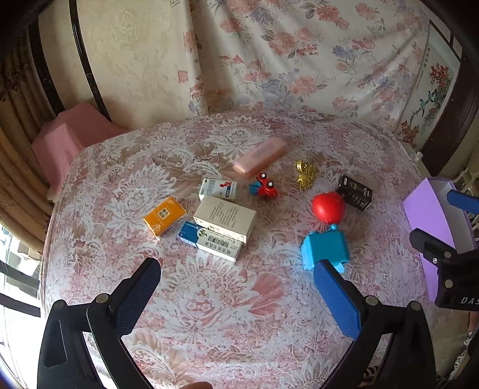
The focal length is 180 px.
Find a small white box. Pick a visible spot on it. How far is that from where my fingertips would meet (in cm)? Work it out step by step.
Where the fingertips would meet: pixel (236, 254), depth ~ 13.1 cm
Small white box: pixel (218, 188), depth ~ 34.9 cm
Ahead = object depth - fingertip depth = 34.9 - 13.1 = 21.8 cm
Right of the fingertips ~ -3.6 cm
Down from the fingertips ~ -6.8 cm
Distance = sqrt(ahead**2 + right**2 + down**2) = sqrt(21.8**2 + (-3.6)**2 + (-6.8)**2) = 23.1 cm
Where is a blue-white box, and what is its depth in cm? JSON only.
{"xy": [210, 239], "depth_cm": 31.3}
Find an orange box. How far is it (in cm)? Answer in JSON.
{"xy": [164, 216], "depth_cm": 33.3}
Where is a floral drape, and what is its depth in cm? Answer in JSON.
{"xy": [299, 60], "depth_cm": 53.8}
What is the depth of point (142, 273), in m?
0.086
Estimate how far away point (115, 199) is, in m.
0.389
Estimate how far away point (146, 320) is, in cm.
25.5
